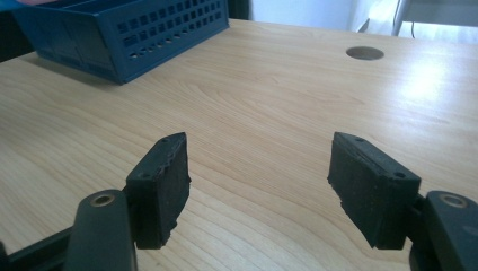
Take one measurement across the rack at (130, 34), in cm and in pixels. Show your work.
Physical size ≈ 29.1 cm
Edge pixels: (31, 42), (201, 42)
Apparent size = 201 - 31 = 170 px
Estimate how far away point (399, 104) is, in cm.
25.0
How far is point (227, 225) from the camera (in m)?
0.16
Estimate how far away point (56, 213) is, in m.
0.18
